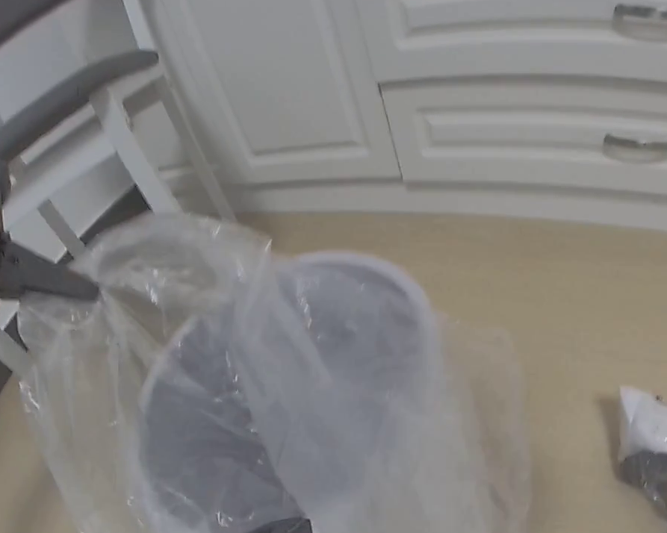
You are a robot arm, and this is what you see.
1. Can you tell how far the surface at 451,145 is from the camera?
Approximately 61.5 centimeters
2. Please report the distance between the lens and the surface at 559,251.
Approximately 54.8 centimeters
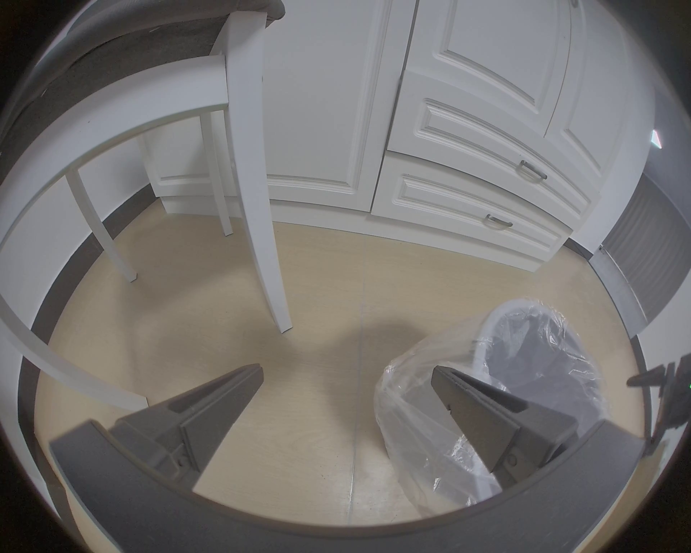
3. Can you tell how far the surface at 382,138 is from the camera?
Approximately 35.7 centimeters
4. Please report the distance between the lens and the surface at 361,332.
Approximately 37.1 centimeters
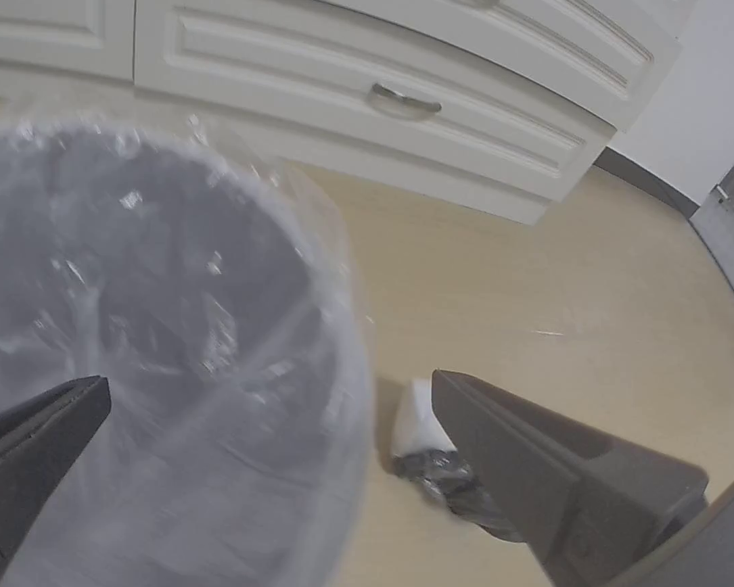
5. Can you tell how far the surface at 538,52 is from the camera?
Approximately 40.2 centimeters
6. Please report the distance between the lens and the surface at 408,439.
Approximately 32.4 centimeters
